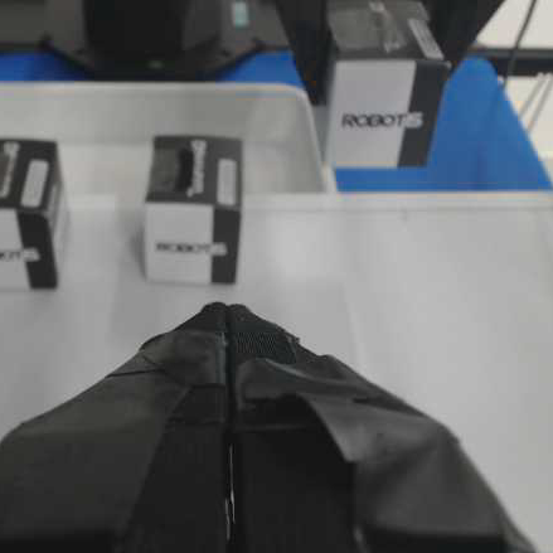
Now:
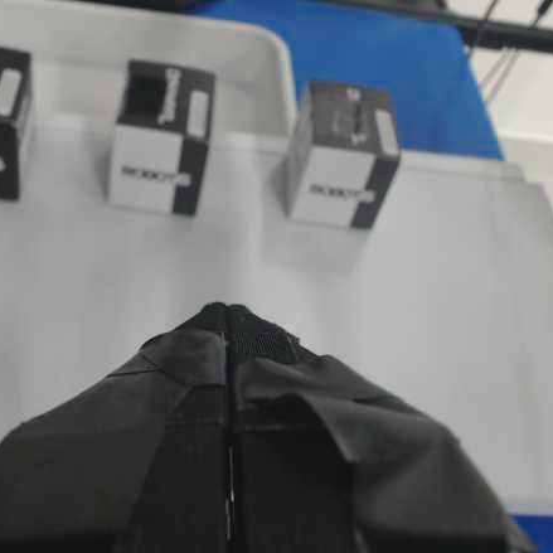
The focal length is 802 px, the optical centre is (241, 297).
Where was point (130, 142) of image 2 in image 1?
[161, 219]
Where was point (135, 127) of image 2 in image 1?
[164, 203]
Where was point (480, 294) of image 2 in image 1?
[543, 333]
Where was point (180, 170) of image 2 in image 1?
[215, 240]
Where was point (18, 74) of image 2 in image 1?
[45, 164]
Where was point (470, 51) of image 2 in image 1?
[504, 81]
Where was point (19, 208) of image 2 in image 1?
[58, 295]
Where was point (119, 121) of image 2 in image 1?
[148, 199]
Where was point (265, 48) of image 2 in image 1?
[292, 106]
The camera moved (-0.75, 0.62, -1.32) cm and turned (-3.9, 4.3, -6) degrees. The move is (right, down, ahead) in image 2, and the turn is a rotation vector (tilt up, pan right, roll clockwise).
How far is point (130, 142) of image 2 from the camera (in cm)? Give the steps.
In image 1: (161, 219)
Lens distortion: small
Without the rotation = (161, 219) rotated by (3.9, -4.3, 6) degrees = (110, 151)
Parallax in x = 110 - 130 = -20 px
Pixels from centre = 110 - 241 = -131 px
Depth = (focal length * move right - pixels from centre * move ahead) / parallax = (802 * (-0.75) - (-131) * (-1.32)) / (-20) = (-601.5 - 172.92) / (-20) = -774.42 / (-20) = 38.7 cm
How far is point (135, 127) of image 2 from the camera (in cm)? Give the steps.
In image 1: (164, 203)
Lens distortion: small
Without the rotation = (164, 203) rotated by (3.9, -4.3, 6) degrees = (115, 135)
Parallax in x = 115 - 135 = -20 px
Pixels from centre = 115 - 241 = -126 px
Depth = (focal length * move right - pixels from centre * move ahead) / parallax = (802 * (-0.75) - (-126) * (-1.32)) / (-20) = (-601.5 - 166.32) / (-20) = -767.82 / (-20) = 38.4 cm
